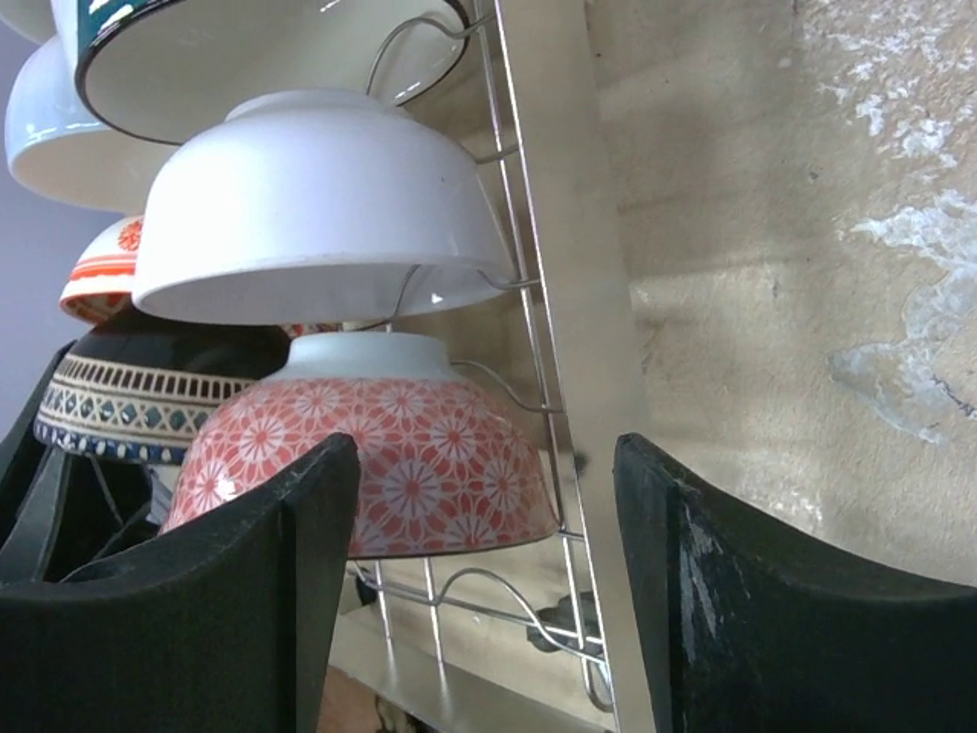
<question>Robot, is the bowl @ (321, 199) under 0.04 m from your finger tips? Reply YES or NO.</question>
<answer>NO</answer>
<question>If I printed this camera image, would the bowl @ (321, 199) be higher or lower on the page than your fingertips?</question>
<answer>higher</answer>
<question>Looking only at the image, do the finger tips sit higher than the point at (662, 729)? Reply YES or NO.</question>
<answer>YES</answer>
